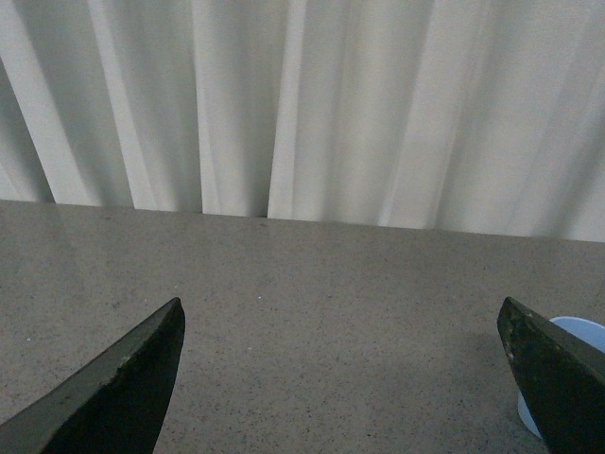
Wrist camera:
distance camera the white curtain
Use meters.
about 0.563 metres
